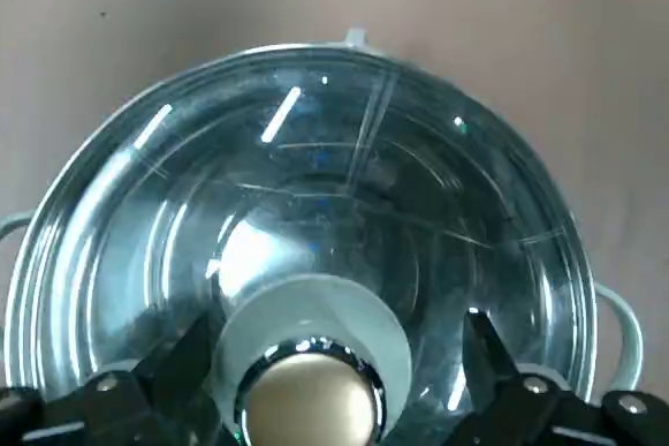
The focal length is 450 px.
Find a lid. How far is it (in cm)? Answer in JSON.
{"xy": [272, 164], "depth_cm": 21.3}
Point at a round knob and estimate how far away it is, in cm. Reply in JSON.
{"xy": [310, 399], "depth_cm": 12.4}
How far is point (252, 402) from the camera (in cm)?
12.3
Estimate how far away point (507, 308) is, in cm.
20.5
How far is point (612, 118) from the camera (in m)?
0.329
